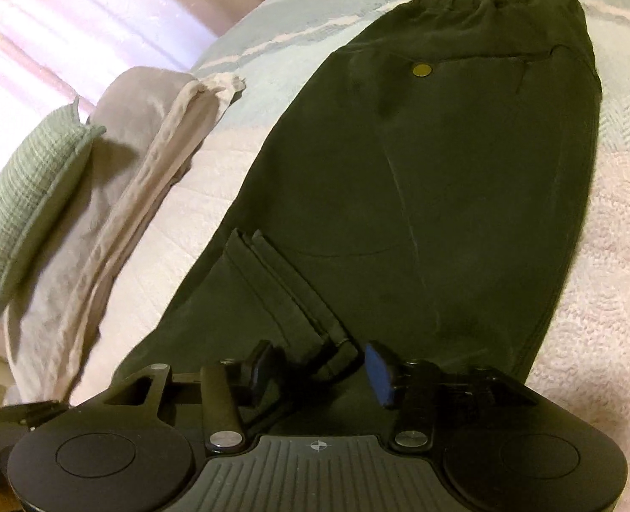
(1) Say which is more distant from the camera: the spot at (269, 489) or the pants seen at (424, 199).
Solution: pants seen at (424, 199)
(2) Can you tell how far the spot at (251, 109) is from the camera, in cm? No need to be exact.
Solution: 43
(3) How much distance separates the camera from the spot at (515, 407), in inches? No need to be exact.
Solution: 2
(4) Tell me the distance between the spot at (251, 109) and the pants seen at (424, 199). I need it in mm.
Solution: 352
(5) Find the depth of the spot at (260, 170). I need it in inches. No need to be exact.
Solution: 10
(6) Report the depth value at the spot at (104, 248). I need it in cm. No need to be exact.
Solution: 41
